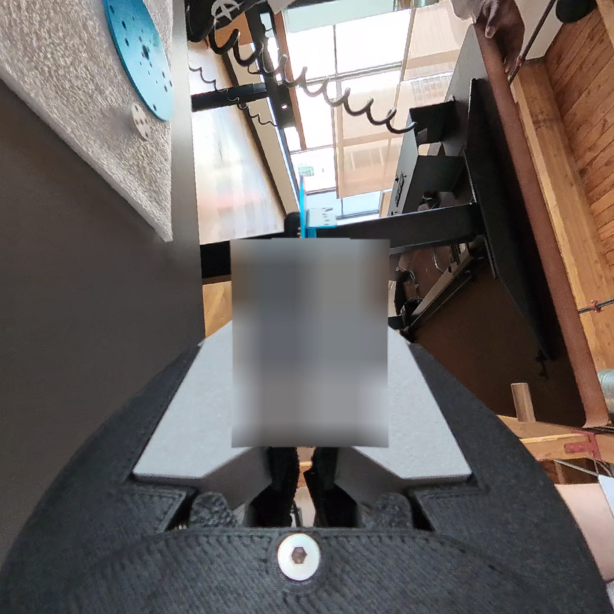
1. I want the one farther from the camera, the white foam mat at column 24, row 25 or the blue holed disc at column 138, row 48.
blue holed disc
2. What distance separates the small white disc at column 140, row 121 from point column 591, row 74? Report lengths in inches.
180.1
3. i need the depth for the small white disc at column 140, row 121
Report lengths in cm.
20.5
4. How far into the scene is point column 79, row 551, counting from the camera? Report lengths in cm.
5.5
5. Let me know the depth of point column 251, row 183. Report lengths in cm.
402.7
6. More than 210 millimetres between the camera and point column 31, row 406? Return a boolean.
False
